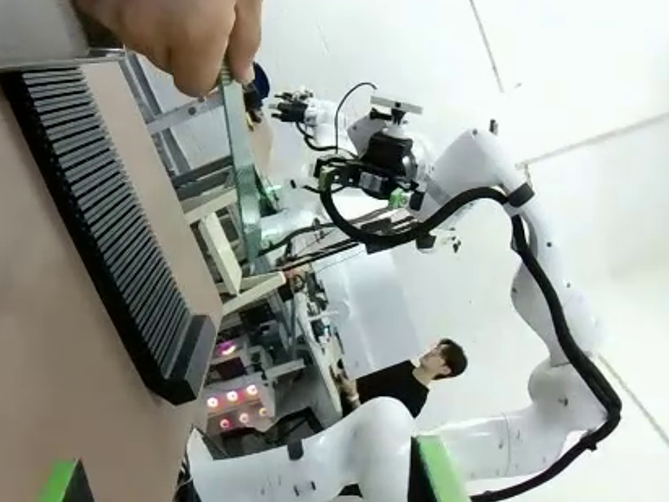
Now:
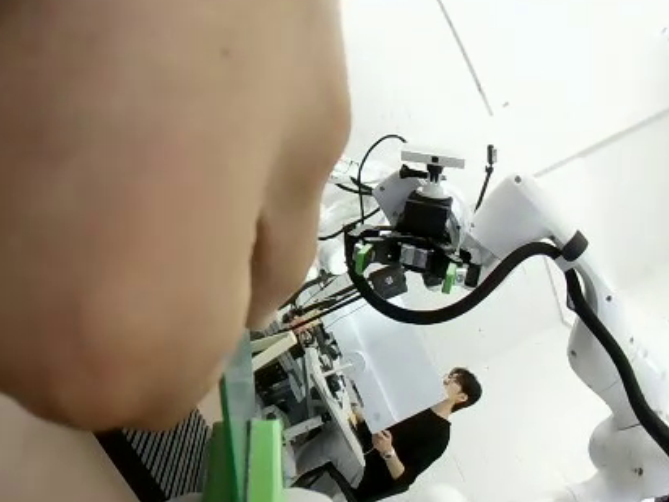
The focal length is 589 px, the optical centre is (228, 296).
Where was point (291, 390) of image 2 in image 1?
[278, 335]
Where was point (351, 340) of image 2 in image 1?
[338, 288]
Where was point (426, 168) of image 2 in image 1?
[390, 111]
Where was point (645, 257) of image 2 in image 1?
[641, 251]
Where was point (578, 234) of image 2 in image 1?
[526, 186]
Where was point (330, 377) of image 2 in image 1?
[315, 322]
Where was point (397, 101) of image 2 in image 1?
[411, 70]
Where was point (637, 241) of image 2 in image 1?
[634, 234]
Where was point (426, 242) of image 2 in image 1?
[382, 172]
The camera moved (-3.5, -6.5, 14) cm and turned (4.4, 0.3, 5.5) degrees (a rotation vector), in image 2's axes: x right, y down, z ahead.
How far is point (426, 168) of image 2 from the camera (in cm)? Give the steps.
In image 1: (390, 111)
Lens distortion: too large to triangulate
Depth by eye ~ 67.0 cm
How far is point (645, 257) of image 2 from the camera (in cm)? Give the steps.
In image 1: (641, 251)
Lens distortion: too large to triangulate
Depth by eye ~ 426.6 cm
